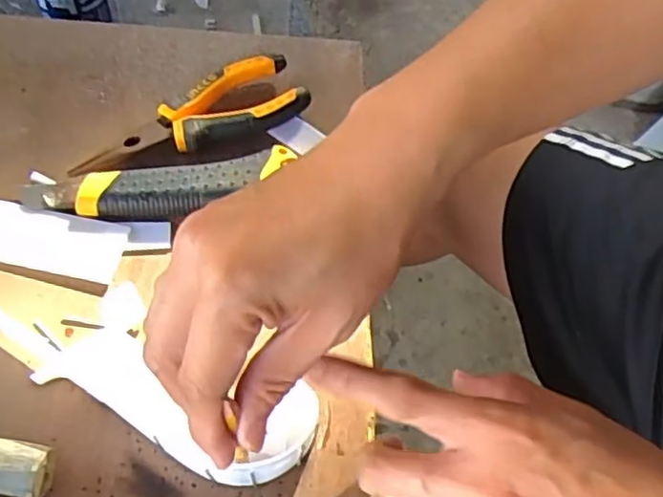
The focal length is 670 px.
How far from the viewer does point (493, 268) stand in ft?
1.867

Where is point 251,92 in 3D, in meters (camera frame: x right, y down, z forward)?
(-0.056, -0.109, 0.472)

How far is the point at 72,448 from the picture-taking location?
345 millimetres

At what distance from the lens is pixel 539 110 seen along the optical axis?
0.972ft

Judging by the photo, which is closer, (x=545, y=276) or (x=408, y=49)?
(x=545, y=276)

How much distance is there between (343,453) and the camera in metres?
0.356

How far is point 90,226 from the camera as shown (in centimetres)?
40.6

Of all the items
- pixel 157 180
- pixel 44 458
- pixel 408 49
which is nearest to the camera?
pixel 44 458

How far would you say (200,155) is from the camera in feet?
1.398

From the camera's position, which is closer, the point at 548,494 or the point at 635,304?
the point at 548,494

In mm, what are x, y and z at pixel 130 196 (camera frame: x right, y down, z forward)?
(-121, -31, 405)

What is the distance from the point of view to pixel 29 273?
39.1 cm

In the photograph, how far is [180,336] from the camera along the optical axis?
0.267 meters

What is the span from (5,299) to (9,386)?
0.170ft

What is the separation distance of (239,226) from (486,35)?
134 millimetres

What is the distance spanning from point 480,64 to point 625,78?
8.0 cm

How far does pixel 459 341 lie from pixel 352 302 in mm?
1016

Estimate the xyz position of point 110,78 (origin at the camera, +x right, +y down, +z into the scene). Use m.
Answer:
(-0.154, -0.118, 0.467)

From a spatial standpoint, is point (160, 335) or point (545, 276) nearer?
point (160, 335)

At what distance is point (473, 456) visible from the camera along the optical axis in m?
0.274

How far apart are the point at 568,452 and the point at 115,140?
324 mm

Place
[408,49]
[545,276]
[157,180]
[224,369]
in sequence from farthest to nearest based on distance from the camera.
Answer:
1. [408,49]
2. [545,276]
3. [157,180]
4. [224,369]

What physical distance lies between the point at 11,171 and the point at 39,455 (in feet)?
0.616
